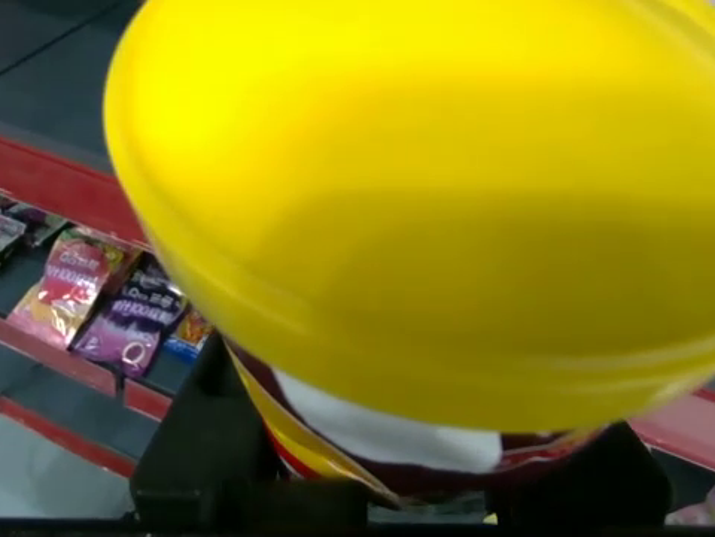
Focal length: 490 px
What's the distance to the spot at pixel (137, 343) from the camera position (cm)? The distance between the lens and the spot at pixel (137, 343) is 65.6 centimeters.
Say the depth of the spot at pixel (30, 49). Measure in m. The spot at pixel (30, 49) has a depth from the camera of 0.379 meters.
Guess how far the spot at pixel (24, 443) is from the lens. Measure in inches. The depth of the spot at pixel (24, 443) is 41.0 inches.
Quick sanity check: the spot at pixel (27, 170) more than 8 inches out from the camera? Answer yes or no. Yes
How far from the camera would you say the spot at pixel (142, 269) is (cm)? Looking through the camera, the spot at pixel (142, 269) is about 73.6 centimeters away.
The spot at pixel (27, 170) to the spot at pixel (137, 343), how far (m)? distance from the spot at pixel (27, 170) to the spot at pixel (137, 343) is roughly 0.396 meters
